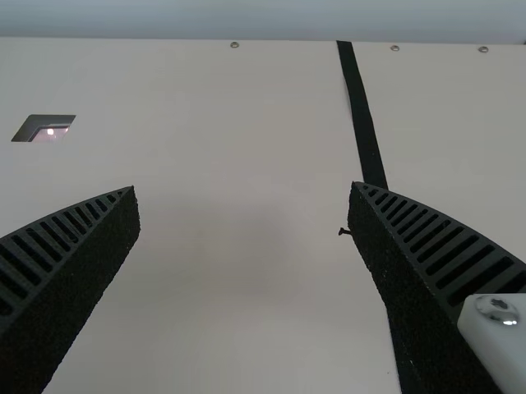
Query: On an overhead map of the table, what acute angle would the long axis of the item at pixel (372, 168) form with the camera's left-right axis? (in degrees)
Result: 88°
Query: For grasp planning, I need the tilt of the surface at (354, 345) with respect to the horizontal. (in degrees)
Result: 0°
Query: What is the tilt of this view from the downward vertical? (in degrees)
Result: 37°
